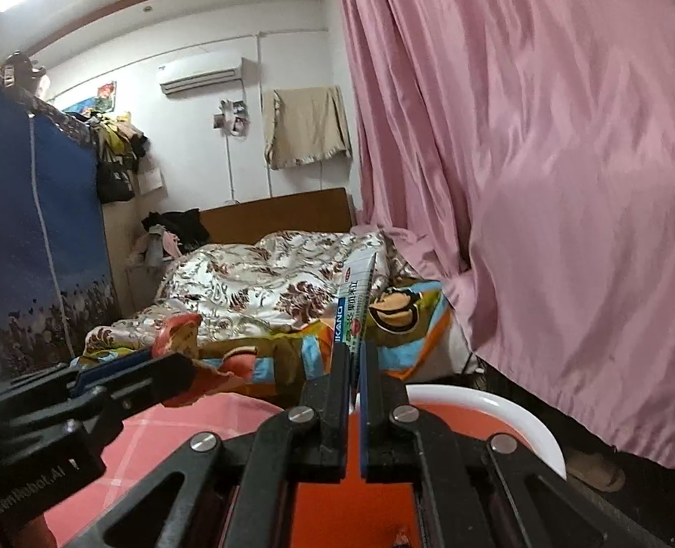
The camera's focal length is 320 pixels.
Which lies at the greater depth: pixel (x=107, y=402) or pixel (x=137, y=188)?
pixel (x=137, y=188)
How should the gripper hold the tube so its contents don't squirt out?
Grip it lightly, without squeezing hard
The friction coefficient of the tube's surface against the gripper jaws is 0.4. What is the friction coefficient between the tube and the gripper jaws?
The friction coefficient between the tube and the jaws is 0.4.
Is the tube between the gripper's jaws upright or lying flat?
Upright
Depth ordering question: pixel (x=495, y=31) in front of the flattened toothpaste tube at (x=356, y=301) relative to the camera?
no
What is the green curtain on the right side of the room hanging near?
The curtain on the right is pink, not green, and it hangs beside the bed.
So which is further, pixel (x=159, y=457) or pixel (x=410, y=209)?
pixel (x=410, y=209)
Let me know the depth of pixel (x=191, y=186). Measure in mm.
about 2551 millimeters
